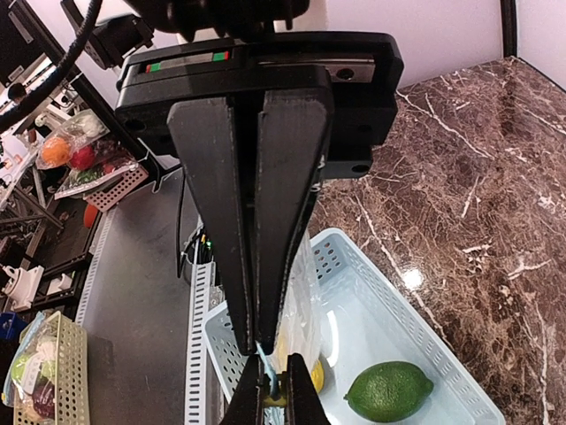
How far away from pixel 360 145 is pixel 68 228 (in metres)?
3.512

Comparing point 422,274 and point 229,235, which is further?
point 422,274

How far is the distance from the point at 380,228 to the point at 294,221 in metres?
0.374

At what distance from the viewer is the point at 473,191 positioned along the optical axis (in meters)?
0.386

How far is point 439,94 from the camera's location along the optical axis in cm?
54.1

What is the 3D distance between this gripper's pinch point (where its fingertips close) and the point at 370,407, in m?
0.222

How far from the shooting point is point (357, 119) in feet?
0.355

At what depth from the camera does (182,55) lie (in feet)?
0.297

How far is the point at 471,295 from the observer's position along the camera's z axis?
30.8 cm

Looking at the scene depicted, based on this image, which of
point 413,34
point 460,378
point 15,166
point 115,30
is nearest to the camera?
point 460,378

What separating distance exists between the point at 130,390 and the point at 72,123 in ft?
2.003

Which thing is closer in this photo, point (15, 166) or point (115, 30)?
point (115, 30)

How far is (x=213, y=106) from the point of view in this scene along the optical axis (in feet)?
0.270

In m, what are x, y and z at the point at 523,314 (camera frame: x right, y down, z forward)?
(0.294, 0.120, 0.261)

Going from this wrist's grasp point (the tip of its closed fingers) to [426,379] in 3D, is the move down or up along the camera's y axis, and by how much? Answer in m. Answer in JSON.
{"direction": "down", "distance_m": 0.113}

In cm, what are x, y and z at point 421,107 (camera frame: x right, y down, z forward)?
(29.7, -21.4, 54.0)

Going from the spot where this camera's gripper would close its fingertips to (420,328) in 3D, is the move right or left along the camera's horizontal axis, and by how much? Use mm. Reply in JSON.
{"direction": "right", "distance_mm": 139}

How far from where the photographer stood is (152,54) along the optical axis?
93 millimetres

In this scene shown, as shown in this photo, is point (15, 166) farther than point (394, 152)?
Yes

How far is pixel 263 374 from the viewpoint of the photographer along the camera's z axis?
0.082 meters

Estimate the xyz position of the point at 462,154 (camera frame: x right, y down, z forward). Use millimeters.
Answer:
(315, -98, 433)

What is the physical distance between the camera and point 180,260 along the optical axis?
554mm

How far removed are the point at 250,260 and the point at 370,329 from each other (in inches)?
12.17

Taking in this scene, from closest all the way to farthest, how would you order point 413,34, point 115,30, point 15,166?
point 115,30 → point 413,34 → point 15,166

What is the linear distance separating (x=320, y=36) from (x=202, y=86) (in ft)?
0.139

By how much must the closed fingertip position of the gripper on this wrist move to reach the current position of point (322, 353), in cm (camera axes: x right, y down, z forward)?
(5.9, 12.2, 25.3)

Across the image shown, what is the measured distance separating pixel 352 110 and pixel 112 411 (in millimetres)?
585
